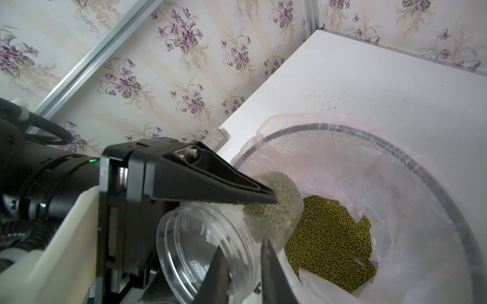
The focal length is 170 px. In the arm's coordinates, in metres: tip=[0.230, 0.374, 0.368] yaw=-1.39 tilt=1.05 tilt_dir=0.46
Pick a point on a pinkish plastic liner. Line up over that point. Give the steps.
Pinkish plastic liner: at (394, 185)
Spot straight below the gripper: (250, 248)
Offset right in the picture ≈ 0.106 m
Offset up in the picture ≈ 0.053 m
Picture right, in the arm's axes = (cos(yaw), sin(yaw)) = (cos(-1.39), sin(-1.39)) = (0.180, -0.984)
Picture up, in the arm's axes = (-sin(yaw), cos(yaw)) = (0.984, 0.180)
Move = offset right · picture right + offset up · picture up = 0.106 · (0.180, -0.984) + 0.053 · (0.984, 0.180) = (0.071, -0.095) m
Target = tip + move = (0.230, 0.374) + (0.071, -0.095) = (0.301, 0.279) m
Length of the move = √(0.071² + (-0.095)²) = 0.119 m
Lined up to begin with (within 0.02 m)? 0.119 ≥ 0.02, so no
